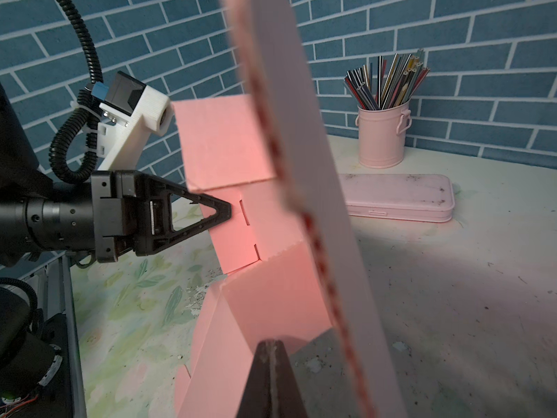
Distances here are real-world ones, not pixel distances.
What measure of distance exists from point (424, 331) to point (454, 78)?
0.450 meters

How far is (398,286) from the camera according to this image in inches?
12.21

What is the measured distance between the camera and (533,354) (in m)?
0.231

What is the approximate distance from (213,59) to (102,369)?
690mm

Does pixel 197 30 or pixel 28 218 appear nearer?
pixel 28 218

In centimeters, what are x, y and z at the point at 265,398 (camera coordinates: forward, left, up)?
(6.4, 0.4, -5.0)

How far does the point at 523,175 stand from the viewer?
1.363ft

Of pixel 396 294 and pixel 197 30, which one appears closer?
pixel 396 294

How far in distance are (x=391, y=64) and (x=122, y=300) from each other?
0.696 metres

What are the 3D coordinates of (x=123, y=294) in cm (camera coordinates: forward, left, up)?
(40.2, 27.7, -14.4)

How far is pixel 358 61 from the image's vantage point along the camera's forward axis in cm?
58.7

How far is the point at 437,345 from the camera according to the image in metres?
0.251

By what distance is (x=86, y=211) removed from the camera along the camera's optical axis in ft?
0.603

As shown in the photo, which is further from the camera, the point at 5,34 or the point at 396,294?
the point at 5,34

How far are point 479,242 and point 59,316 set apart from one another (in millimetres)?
671

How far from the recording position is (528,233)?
0.331 m

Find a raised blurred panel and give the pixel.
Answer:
(307, 181)

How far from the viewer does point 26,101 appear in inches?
17.18
